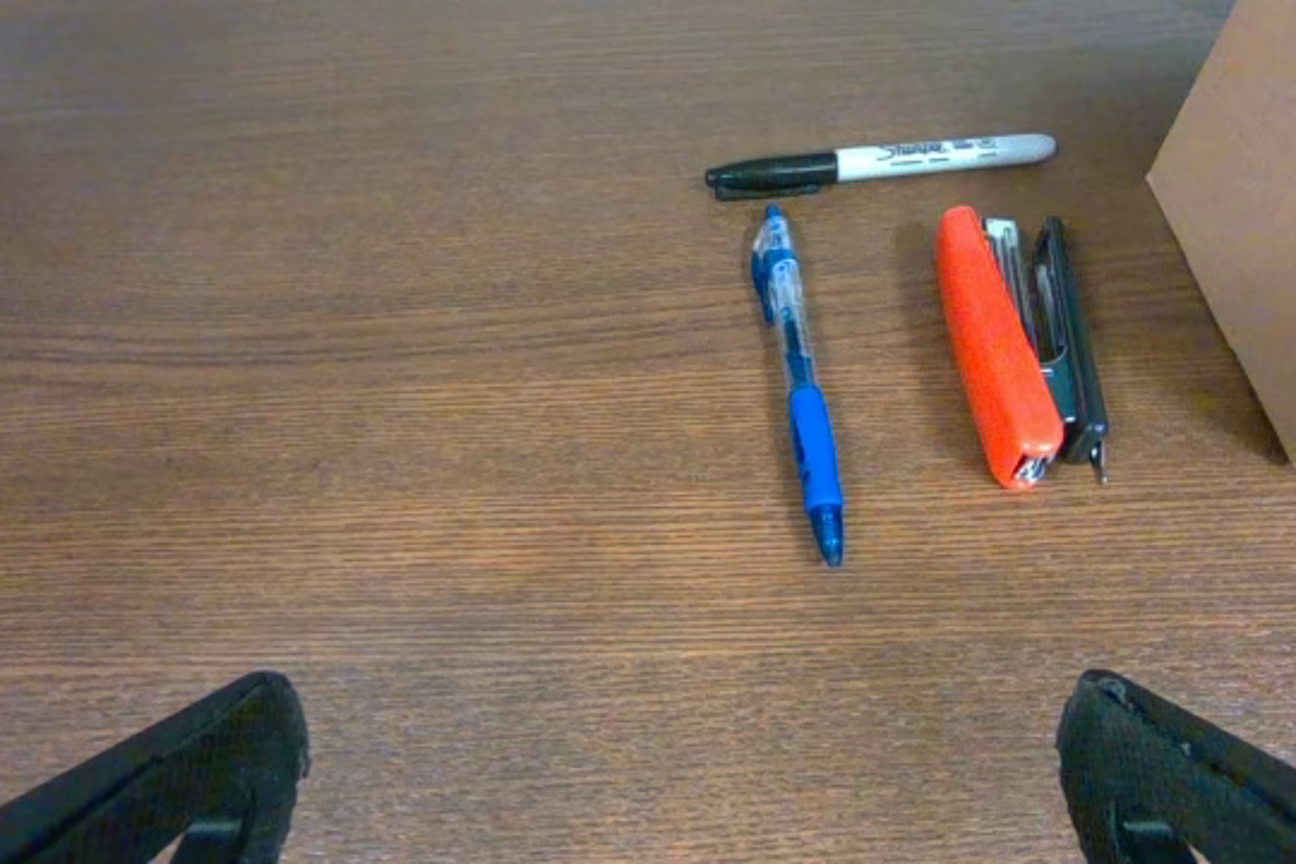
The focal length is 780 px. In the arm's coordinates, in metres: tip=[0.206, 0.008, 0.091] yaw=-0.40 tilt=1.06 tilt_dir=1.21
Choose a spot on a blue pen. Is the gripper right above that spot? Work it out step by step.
Blue pen: at (776, 272)
Spot straight below the gripper: (713, 834)
Error right in the picture ≈ 0.024 m
Error up in the picture ≈ 0.174 m
Picture right, in the arm's axes = (cos(yaw), sin(yaw)) = (cos(-0.40), sin(-0.40)) = (0.921, -0.389)
Picture up, in the arm's axes = (-sin(yaw), cos(yaw)) = (0.389, 0.921)
Move = error right × picture right + error up × picture up = 0.024 × (0.921, -0.389) + 0.174 × (0.389, 0.921) = (0.090, 0.151) m
Goal = tip + move = (0.206, 0.008) + (0.090, 0.151) = (0.296, 0.159) m
Length of the move = √(0.090² + 0.151²) = 0.176 m
Lined up (within 0.02 m)? 0.176 ≥ 0.02, so no
